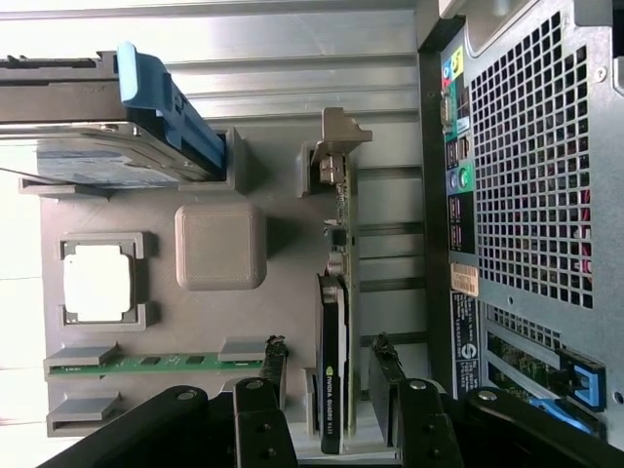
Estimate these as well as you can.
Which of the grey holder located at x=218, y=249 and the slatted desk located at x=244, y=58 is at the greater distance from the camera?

The slatted desk.

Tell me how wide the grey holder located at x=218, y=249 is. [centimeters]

Approx. 3.0 cm.

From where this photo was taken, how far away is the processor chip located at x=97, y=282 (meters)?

Approx. 0.247 m.

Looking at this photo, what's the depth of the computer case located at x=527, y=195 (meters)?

Approx. 0.169 m.

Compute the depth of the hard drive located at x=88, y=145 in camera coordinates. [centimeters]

Approx. 13.5 cm.

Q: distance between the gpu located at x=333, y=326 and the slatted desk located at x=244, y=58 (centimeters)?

Approx. 19.4 cm.

